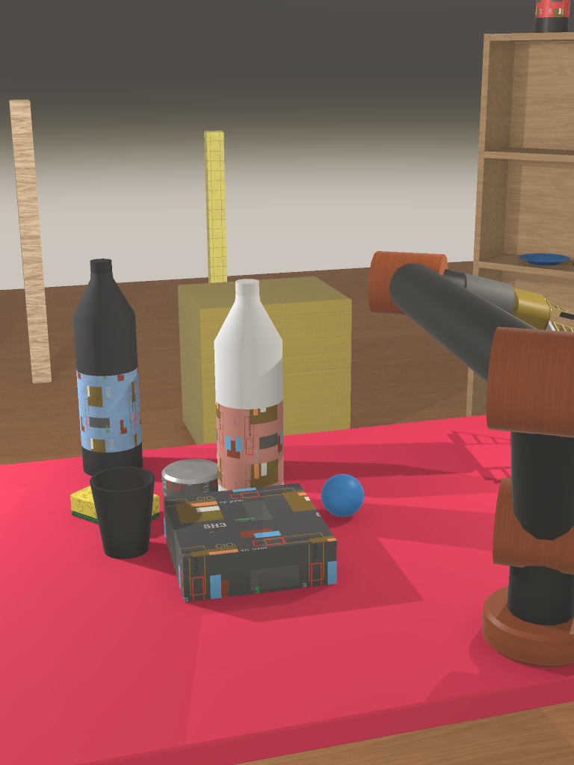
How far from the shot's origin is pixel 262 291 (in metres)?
3.340

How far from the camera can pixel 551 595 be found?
1.030m

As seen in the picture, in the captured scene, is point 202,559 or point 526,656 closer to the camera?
point 526,656

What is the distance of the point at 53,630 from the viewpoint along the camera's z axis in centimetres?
110.4

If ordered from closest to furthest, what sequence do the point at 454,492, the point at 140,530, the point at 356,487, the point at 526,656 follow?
the point at 526,656 → the point at 140,530 → the point at 356,487 → the point at 454,492

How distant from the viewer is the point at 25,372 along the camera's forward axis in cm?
417.4

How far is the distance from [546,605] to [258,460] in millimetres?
441

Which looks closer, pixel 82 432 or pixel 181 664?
pixel 181 664

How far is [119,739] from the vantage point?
924mm

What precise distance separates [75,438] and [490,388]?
107.69 inches

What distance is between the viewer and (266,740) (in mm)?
937

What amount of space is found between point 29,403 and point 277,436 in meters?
2.621

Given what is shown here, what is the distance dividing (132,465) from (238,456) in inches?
9.60

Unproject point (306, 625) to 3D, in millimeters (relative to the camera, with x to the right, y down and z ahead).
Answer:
(21, 260, 1109)

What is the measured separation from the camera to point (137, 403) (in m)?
1.506

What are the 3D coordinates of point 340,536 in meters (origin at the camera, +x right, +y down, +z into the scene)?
(0.068, 0.195, 1.318)

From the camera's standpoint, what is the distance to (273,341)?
1311 mm
